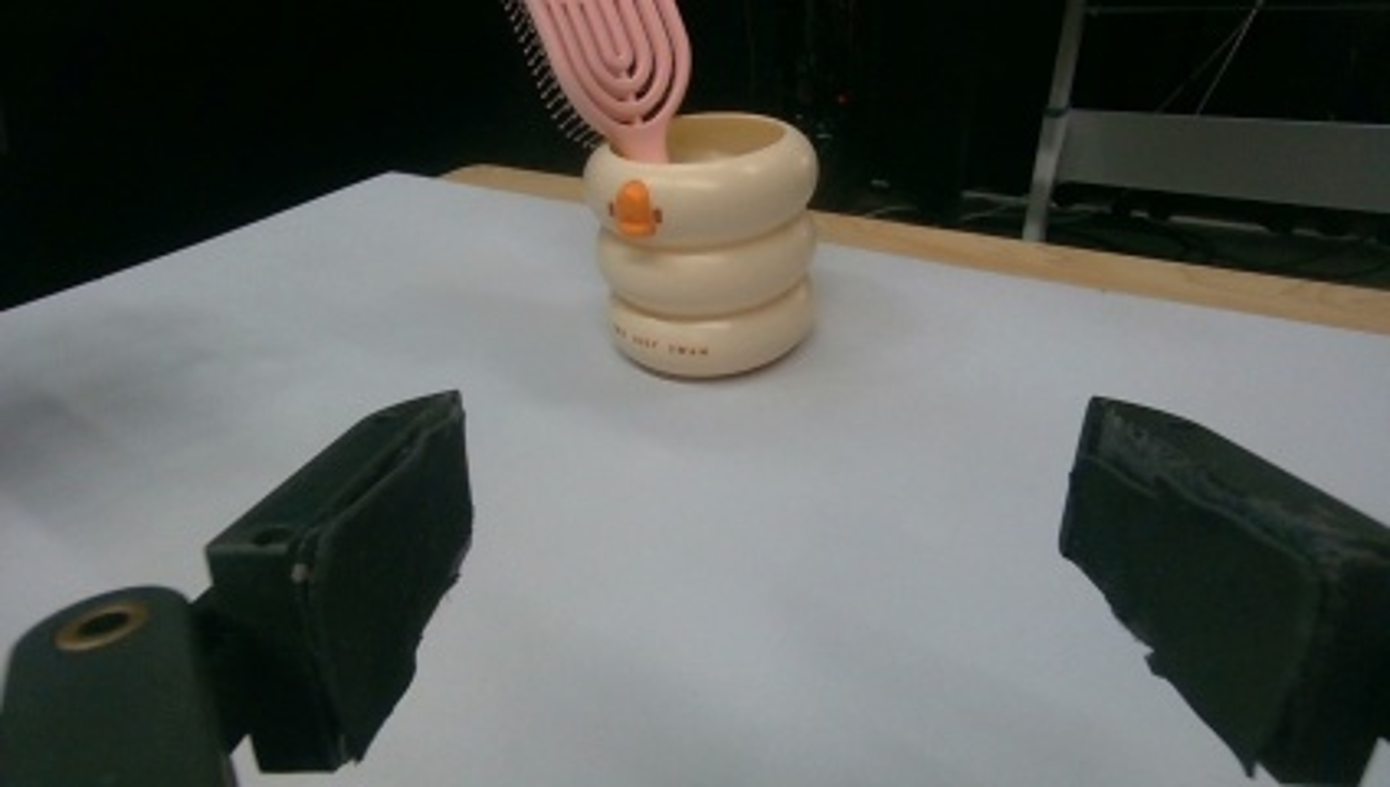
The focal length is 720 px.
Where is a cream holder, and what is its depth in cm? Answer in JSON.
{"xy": [706, 231], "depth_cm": 28.4}
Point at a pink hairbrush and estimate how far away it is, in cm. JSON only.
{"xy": [611, 44], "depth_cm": 29.2}
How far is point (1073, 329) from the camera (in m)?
0.34
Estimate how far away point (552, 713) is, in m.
0.20
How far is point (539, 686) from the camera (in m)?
0.21
